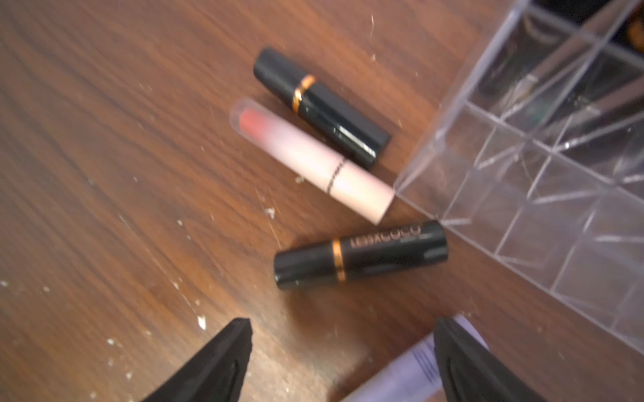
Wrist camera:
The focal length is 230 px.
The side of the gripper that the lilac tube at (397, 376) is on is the right.
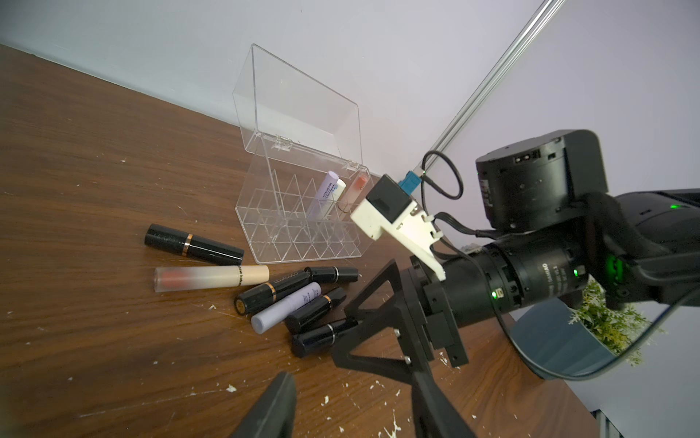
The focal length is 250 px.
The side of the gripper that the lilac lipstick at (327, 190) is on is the left.
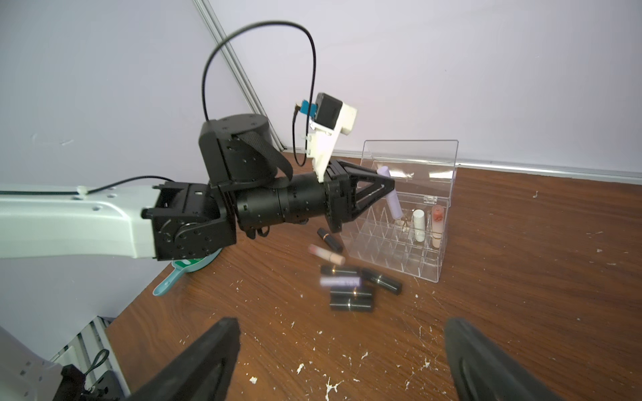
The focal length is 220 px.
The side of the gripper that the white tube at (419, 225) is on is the right.
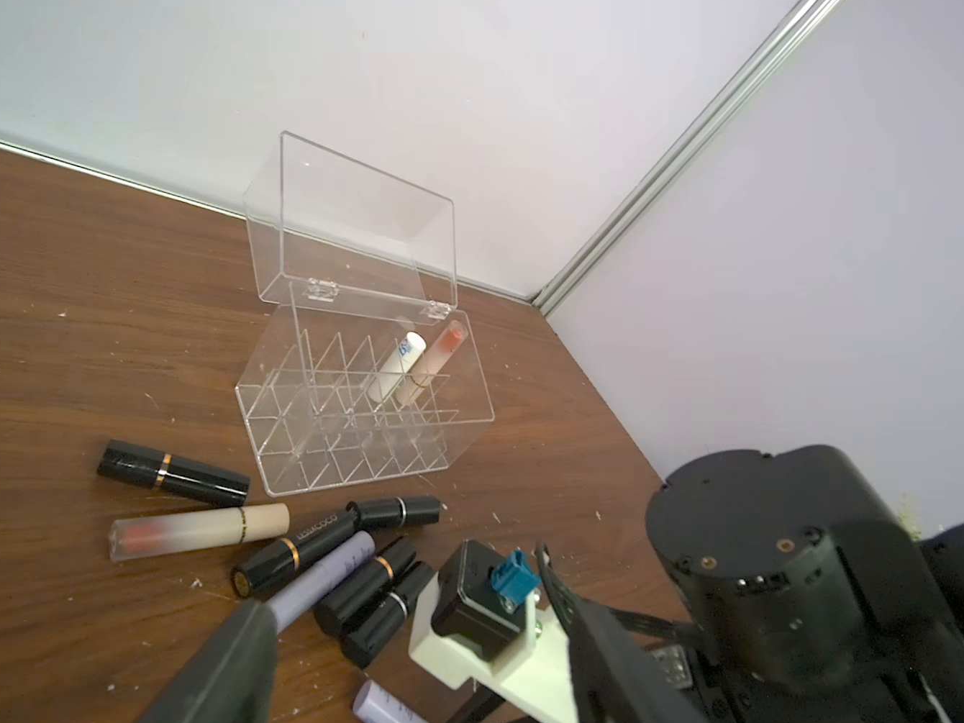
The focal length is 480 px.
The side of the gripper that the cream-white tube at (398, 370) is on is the left.
